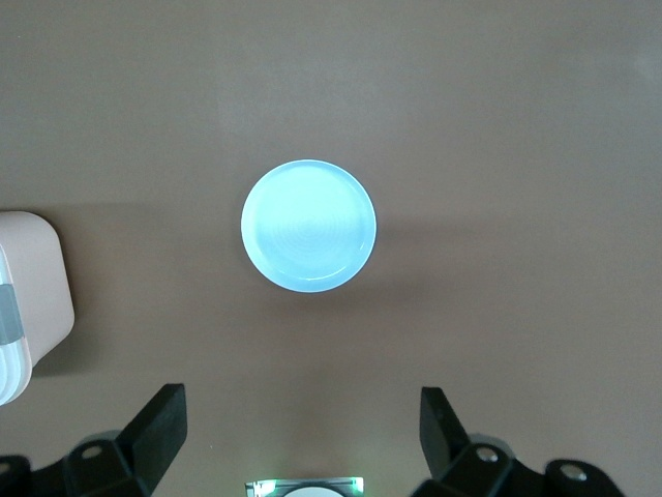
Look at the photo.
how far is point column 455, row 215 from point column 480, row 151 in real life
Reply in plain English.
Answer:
Roughly 9.3 cm.
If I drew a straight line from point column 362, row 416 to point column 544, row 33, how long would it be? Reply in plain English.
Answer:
It comes to 60.6 cm.
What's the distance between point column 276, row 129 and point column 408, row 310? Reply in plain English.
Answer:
My estimate is 31.9 cm.
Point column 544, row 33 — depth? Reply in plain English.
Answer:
It's 51.2 cm away.
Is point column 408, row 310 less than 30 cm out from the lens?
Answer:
no
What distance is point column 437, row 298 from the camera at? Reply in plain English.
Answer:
The depth is 59.5 cm.
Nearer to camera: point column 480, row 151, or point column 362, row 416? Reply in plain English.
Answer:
It's point column 480, row 151.
